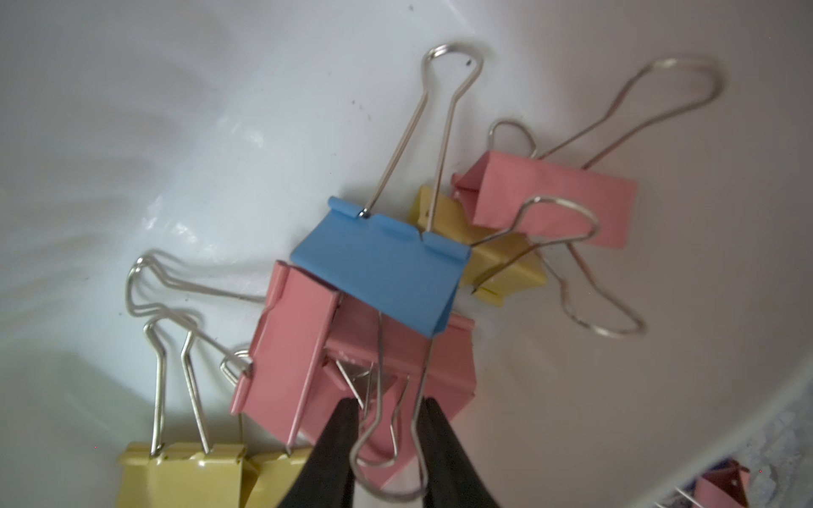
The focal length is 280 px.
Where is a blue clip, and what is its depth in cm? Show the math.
Location: (371, 256)
Edge pixels: (306, 237), (455, 294)
Size in the image = √((455 - 306)² + (294 - 237)²) = 160 px
Physical size ≈ 4.8 cm
Distance = focal length × physical size / size in the image = 280 × 4.8 / 160 = 8.4 cm
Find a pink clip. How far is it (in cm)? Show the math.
Location: (300, 304)
Edge pixels: (262, 426), (309, 276)
Size in the image = √((309 - 262)² + (426 - 276)²) = 157 px
Physical size ≈ 5.4 cm
Distance = focal length × physical size / size in the image = 280 × 5.4 / 157 = 9.6 cm
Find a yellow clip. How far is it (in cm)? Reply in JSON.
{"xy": [523, 276], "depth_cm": 9.8}
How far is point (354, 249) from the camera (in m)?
0.087
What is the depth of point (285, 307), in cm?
9.2
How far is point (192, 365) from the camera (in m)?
0.117
